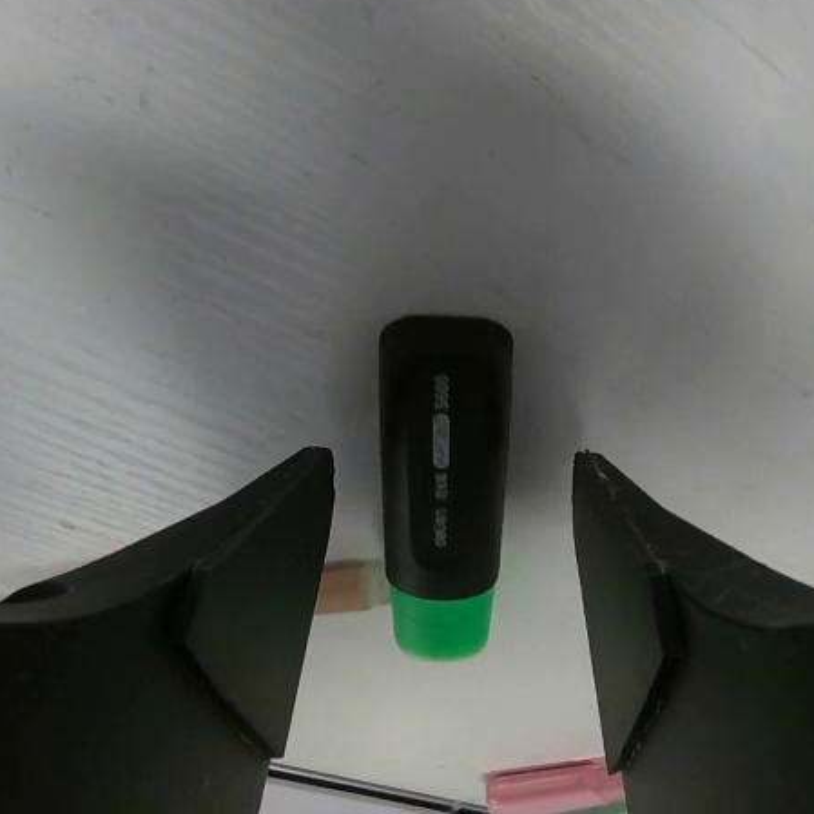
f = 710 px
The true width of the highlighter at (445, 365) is 1.0 in.
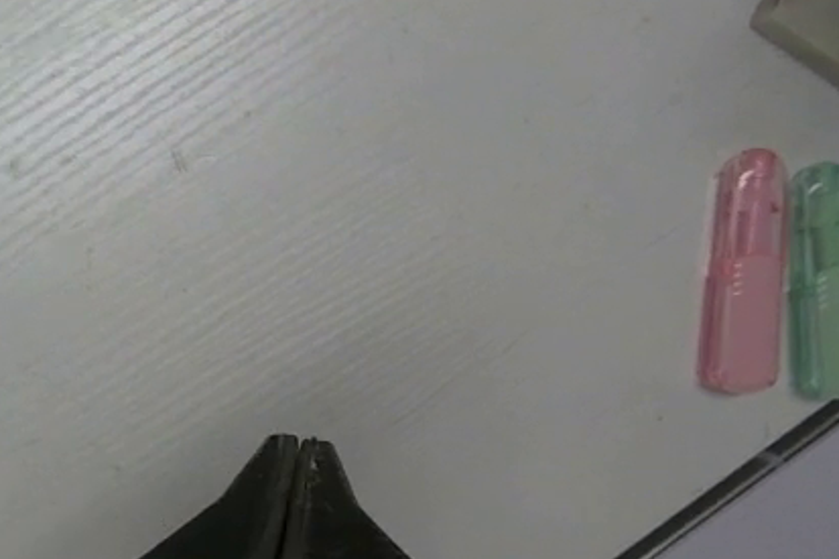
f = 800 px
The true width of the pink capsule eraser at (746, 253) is 1.0 in.
